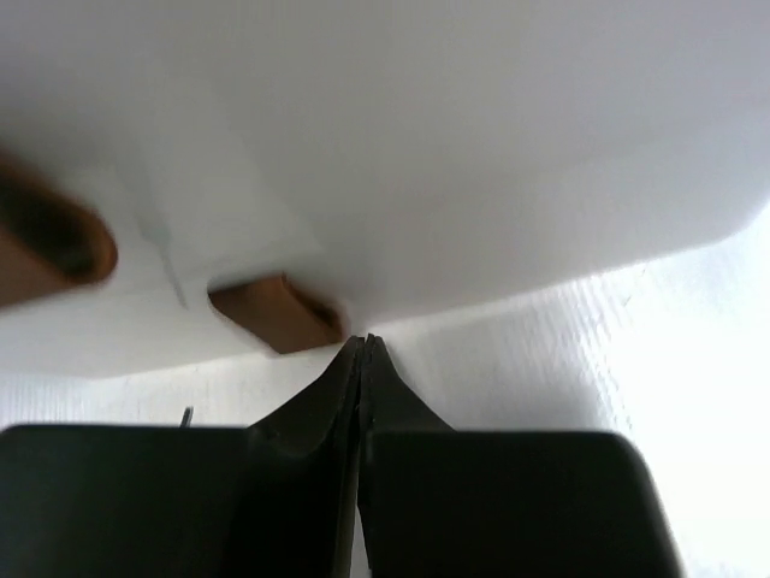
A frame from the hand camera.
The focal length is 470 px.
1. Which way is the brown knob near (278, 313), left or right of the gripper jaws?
Confirmed: left.
